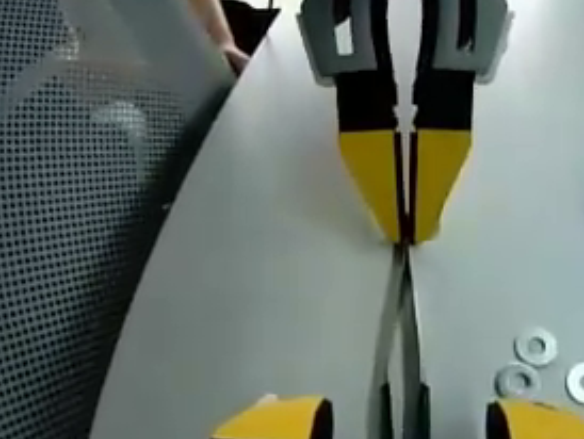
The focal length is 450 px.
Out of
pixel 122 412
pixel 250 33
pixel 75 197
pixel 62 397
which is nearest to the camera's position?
pixel 122 412

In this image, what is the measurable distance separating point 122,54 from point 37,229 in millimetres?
111

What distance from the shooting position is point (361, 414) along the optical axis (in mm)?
134

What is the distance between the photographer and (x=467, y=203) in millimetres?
189

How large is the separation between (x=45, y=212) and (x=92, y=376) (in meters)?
0.075

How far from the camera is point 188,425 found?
0.141 meters

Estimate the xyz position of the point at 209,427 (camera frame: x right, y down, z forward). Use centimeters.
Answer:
(-3.1, 6.8, 13.9)

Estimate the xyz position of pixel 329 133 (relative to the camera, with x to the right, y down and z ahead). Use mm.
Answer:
(19, -46, 238)

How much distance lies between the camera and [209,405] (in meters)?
0.144

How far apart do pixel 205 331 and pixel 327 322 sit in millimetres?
46

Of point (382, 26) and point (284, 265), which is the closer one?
point (382, 26)

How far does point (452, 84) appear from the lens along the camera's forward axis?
0.481 ft

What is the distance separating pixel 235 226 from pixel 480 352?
0.115 meters

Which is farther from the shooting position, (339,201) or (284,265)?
(339,201)

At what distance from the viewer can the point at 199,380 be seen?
152 mm

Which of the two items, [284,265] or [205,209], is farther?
[205,209]

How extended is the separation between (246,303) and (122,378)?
5.8 centimetres

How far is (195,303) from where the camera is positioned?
175 millimetres

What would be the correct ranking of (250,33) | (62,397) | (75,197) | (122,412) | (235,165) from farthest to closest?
(250,33)
(235,165)
(75,197)
(62,397)
(122,412)

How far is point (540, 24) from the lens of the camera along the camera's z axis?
0.317 m

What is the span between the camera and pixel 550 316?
0.469ft

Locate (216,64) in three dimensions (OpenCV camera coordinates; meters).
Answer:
(-0.054, -0.100, 0.287)
